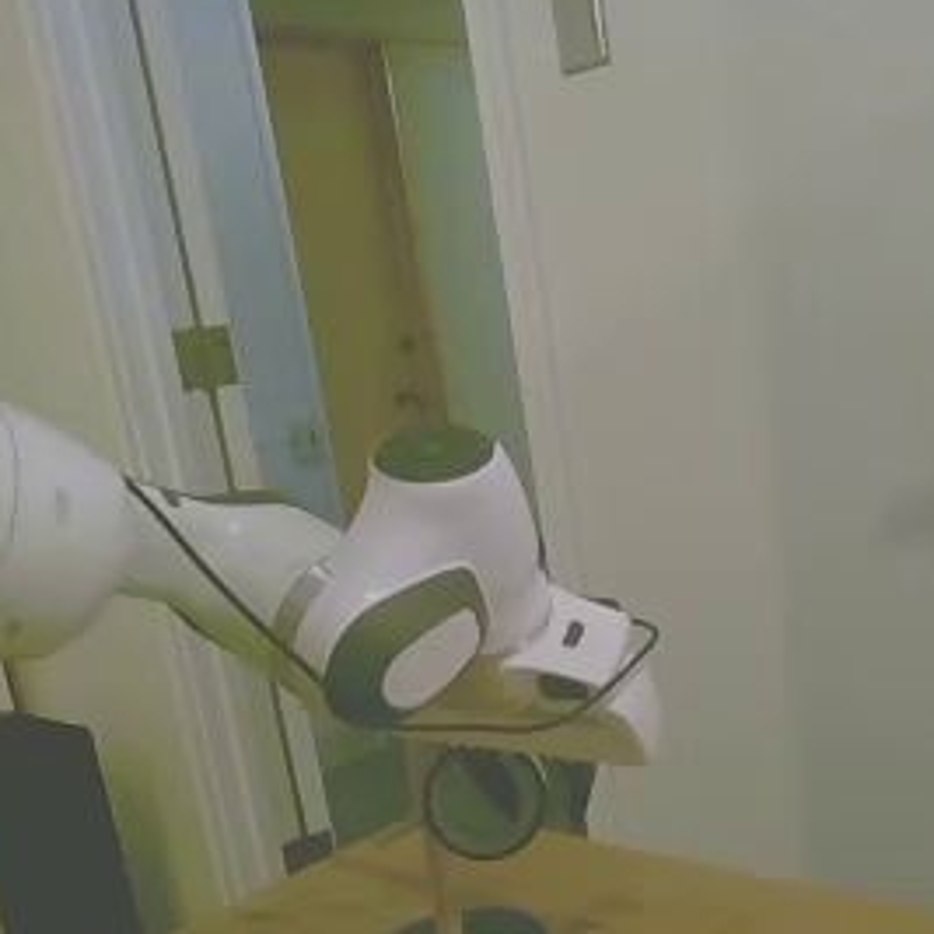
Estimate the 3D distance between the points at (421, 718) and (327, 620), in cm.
21.7
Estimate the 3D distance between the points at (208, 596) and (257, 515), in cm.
5.4
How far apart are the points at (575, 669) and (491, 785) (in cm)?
18.5
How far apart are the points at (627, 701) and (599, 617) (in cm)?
5.6
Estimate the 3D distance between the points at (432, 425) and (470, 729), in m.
0.23
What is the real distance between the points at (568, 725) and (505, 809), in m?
0.14
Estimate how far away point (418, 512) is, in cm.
74.7
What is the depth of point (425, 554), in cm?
75.2
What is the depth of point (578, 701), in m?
0.85
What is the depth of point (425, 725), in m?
0.95
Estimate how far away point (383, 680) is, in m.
0.74
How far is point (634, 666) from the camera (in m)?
0.88
